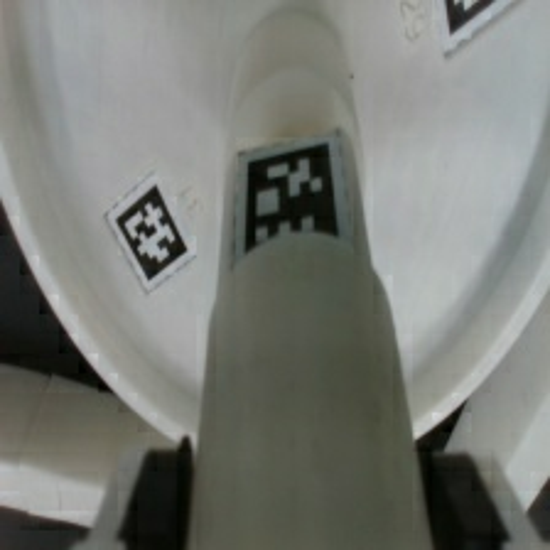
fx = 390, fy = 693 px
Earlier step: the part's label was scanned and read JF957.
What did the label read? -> JF957
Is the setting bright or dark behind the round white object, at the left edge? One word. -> Dark
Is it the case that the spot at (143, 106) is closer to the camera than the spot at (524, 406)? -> yes
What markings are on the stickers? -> Black and white square-grid codes
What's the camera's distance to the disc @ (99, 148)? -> Maybe 13.9 cm.
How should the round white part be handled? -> Gently, without scraping the stickers
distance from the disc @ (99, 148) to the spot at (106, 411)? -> ~8.2 cm
